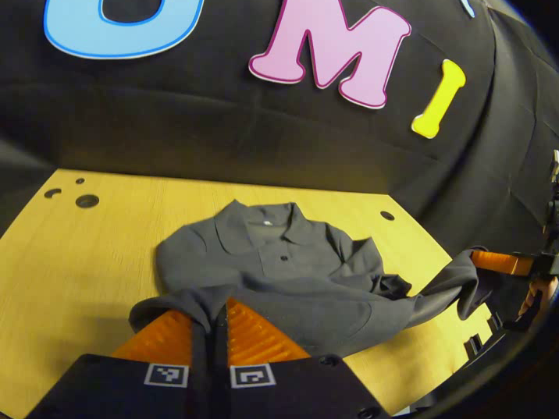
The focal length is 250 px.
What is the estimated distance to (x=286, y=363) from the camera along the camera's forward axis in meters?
0.076

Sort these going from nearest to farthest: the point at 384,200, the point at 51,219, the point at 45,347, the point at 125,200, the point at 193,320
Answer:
the point at 193,320
the point at 45,347
the point at 51,219
the point at 125,200
the point at 384,200

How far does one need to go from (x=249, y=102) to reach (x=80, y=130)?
1.241 feet

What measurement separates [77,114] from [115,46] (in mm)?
190

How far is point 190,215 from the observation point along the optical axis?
50.7cm

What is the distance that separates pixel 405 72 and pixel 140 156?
714 mm

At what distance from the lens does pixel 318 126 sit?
1.821 feet

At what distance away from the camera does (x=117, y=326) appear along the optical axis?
0.824ft

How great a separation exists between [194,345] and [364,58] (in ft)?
1.980

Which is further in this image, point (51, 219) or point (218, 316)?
point (51, 219)

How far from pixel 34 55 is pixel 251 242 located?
1.997 ft

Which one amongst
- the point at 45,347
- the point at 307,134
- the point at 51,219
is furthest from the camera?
the point at 307,134

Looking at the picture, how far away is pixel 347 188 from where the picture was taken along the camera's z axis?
0.784 m

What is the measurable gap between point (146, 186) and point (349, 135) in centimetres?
52.8

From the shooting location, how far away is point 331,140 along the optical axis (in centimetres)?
60.1

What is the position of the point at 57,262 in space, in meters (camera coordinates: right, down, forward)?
(-0.349, 0.113, 0.279)

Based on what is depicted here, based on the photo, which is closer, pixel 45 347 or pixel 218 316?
pixel 218 316

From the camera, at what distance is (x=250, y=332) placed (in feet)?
0.348

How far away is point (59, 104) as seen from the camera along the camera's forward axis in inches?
12.15

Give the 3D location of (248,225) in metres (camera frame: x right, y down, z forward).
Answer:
(-0.064, 0.037, 0.521)

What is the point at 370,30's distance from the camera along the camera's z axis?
0.389 metres

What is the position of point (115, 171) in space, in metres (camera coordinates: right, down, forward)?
(-0.405, -0.105, 0.518)

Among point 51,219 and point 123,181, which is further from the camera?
point 123,181
